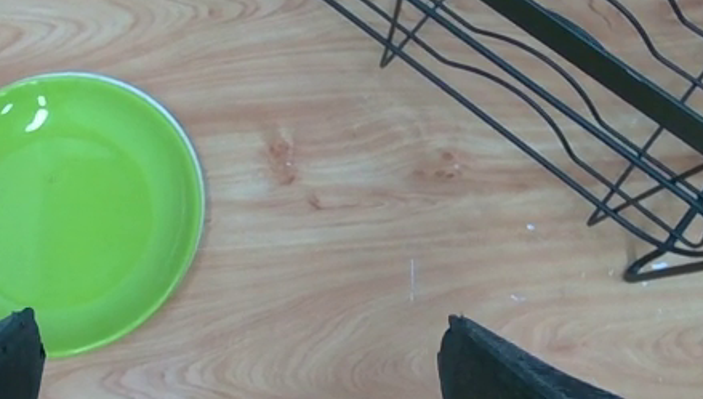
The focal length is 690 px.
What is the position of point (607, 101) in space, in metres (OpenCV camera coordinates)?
(0.140, -0.053, 0.414)

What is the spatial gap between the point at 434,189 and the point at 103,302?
187 mm

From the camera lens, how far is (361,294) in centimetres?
36.8

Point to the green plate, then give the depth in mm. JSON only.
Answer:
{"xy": [55, 213], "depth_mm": 351}

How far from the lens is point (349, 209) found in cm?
38.1

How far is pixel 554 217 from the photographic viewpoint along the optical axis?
15.48 inches

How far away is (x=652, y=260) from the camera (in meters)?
0.391

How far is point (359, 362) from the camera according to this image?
1.174 feet

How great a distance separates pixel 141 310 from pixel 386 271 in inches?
5.12

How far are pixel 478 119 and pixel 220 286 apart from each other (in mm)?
171

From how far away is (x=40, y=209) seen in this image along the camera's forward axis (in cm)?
35.1

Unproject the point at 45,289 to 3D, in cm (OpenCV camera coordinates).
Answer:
(-15.9, 4.6, 34.0)

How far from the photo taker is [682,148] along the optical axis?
41.2 cm

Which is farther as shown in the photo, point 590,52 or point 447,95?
point 447,95

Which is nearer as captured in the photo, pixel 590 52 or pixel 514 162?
pixel 590 52

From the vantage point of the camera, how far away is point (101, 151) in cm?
36.3

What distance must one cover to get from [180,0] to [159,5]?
1.3 centimetres
